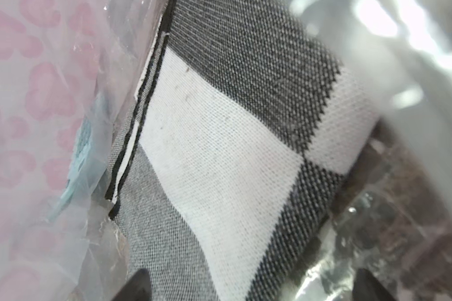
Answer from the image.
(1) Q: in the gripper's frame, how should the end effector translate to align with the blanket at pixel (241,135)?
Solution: Left 0.5 cm and up 0.5 cm
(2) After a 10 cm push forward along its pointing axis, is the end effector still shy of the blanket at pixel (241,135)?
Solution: No
